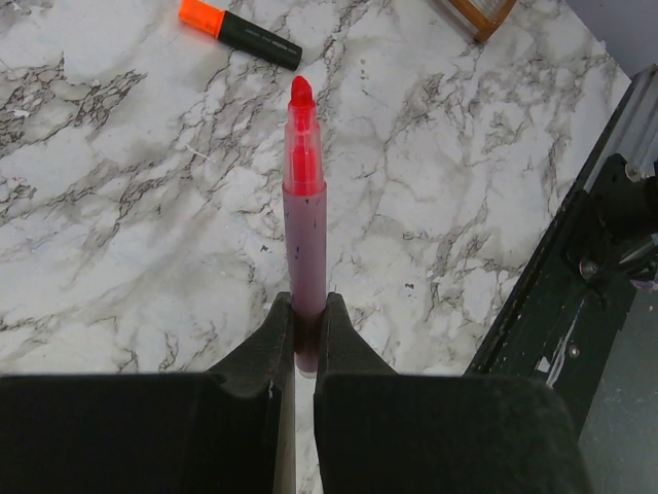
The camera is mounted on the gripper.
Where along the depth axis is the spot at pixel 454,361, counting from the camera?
I'd estimate 37 cm.
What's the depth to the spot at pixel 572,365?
Its depth is about 42 cm.
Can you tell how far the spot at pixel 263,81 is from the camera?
It's 36 cm away.
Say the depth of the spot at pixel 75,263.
Somewhere near 27 cm.
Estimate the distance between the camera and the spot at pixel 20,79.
About 29 cm from the camera.
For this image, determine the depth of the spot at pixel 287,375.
Looks like 8 cm.
